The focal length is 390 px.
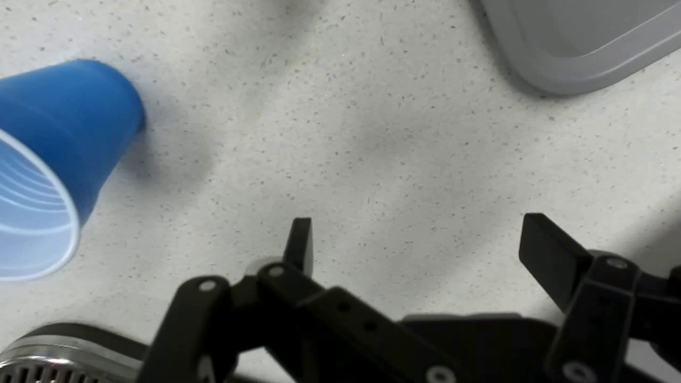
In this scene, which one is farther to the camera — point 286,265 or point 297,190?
point 297,190

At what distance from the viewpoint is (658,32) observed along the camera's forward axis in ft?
0.802

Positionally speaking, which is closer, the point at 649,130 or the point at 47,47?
the point at 47,47

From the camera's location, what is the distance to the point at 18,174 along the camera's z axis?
224 millimetres

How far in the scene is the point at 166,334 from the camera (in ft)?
0.285

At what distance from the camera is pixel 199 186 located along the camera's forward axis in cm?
29.9

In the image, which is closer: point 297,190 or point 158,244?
point 297,190

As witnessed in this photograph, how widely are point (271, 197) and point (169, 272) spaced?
0.123 m

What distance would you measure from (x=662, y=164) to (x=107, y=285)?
478mm

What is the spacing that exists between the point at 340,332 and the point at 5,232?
21.4 centimetres

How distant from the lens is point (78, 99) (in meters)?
0.198

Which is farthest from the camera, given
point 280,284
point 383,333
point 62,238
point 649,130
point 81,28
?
point 649,130

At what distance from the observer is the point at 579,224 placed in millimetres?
336

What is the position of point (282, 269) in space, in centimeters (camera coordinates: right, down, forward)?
(-1.8, 2.4, 11.2)

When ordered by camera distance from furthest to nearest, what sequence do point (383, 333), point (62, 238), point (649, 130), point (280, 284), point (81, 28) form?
point (649, 130)
point (81, 28)
point (62, 238)
point (280, 284)
point (383, 333)

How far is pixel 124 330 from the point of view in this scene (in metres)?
0.379

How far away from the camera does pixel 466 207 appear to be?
321 millimetres

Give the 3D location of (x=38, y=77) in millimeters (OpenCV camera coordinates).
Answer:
(-155, -55, 196)

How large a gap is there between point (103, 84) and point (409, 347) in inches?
9.18

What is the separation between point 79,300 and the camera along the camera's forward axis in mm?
356

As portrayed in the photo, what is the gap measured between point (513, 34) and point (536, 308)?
0.924 feet

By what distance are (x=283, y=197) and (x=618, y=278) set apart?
0.237 m

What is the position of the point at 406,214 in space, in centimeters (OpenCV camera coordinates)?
(5.1, 2.3, 32.2)
